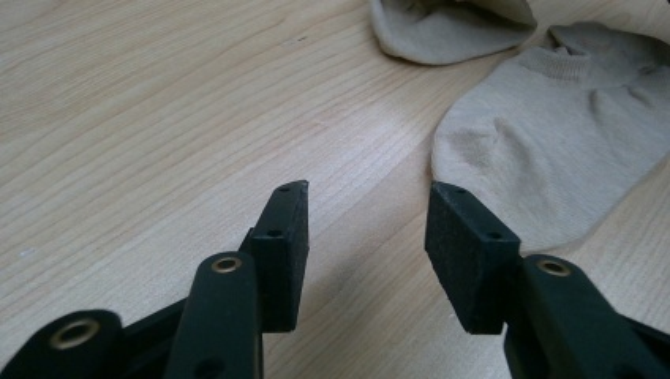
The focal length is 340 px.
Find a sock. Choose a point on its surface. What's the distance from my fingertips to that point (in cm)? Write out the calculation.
Where the fingertips would meet: at (364, 212), depth: about 11.4 cm
Sock: at (552, 138), depth: about 16.5 cm
Ahead = object depth - fingertip depth = 16.5 - 11.4 = 5.1 cm
Right of the fingertips: about 9.5 cm
Down from the fingertips: about -3.2 cm
Total distance = sqrt(ahead^2 + right^2 + down^2) = sqrt(5.1^2 + 9.5^2 + (-3.2)^2) = 11.2 cm
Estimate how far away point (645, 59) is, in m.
0.194
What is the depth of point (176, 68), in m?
0.179
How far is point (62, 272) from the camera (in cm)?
12.3
